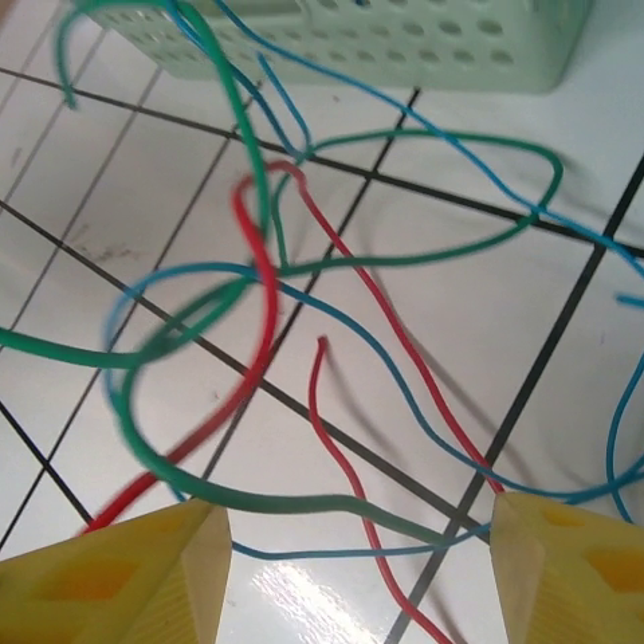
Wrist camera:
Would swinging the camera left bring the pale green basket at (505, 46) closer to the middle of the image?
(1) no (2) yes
(1)
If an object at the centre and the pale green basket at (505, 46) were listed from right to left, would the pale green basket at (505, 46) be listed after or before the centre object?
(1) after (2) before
(2)
